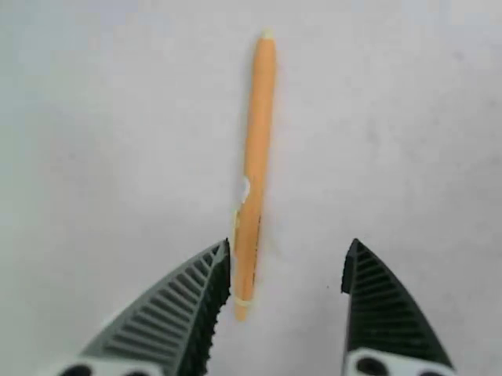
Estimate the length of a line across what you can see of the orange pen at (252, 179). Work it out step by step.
Real size ≈ 15.1 cm
Edge pixels: (237, 318), (268, 32)
Size in pixels = √((268 − 237)² + (318 − 32)²) = 288 px
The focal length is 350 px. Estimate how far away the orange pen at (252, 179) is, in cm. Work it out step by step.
Distance = focal length × real size ÷ size in pixels = 350 × 15.1 ÷ 288 = 18.4 cm
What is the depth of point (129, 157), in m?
0.200
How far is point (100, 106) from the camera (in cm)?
20.0
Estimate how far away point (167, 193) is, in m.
0.197
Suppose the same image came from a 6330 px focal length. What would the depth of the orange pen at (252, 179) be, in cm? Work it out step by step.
Distance = focal length × real size ÷ size in pixels = 6330 × 15.1 ÷ 288 = 331.9 cm
